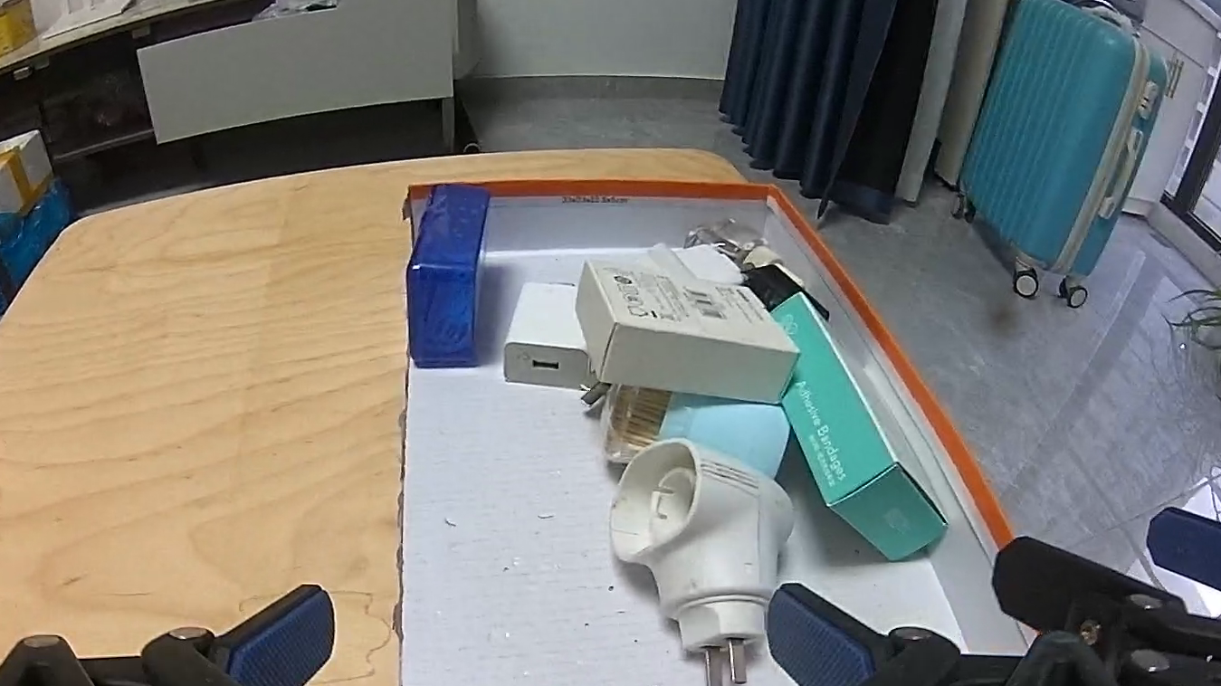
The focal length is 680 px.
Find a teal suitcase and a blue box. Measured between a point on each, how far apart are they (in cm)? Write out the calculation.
Teal suitcase: pixel (1063, 137), depth ≈ 91.3 cm
Blue box: pixel (450, 277), depth ≈ 28.5 cm
Gap in the image plane ≈ 114.0 cm
Depth gap = 91.3 − 28.5 = 62.8 cm
Straight-line distance = √(gap in the image plane² + depth gap²) = √(114.0² + 62.8²) = 130.2 cm
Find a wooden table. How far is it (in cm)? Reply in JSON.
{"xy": [131, 408], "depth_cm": 28.9}
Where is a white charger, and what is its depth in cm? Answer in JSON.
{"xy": [543, 349], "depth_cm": 29.8}
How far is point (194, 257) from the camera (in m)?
0.39
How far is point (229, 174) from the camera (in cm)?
129.3
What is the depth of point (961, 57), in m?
1.23
